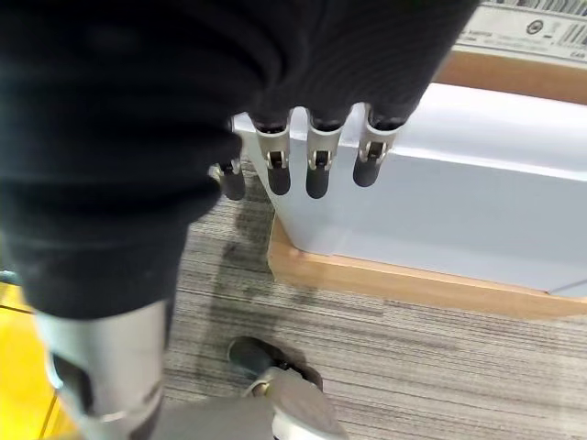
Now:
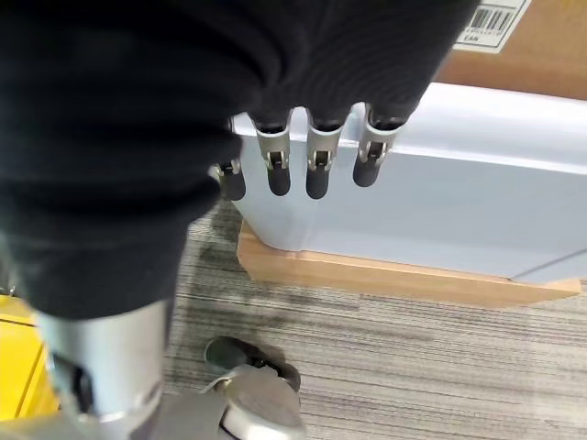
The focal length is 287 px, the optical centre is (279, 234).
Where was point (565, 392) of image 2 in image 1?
out of view
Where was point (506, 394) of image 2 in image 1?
[532, 408]
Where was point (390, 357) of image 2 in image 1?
[413, 365]
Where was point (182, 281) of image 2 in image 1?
[206, 280]
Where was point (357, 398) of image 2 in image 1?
[379, 405]
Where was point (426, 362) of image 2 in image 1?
[450, 372]
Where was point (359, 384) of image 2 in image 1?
[382, 391]
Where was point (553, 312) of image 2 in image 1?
[582, 325]
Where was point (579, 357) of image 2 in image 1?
out of view
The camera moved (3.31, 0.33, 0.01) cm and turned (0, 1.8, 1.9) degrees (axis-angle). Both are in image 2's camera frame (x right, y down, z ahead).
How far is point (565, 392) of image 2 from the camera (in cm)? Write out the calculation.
Match in image 1: out of view, so can't triangulate
Estimated depth ≈ 54.0 cm
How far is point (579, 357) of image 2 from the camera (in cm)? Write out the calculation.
Match in image 1: out of view, so can't triangulate
Estimated depth ≈ 55.9 cm
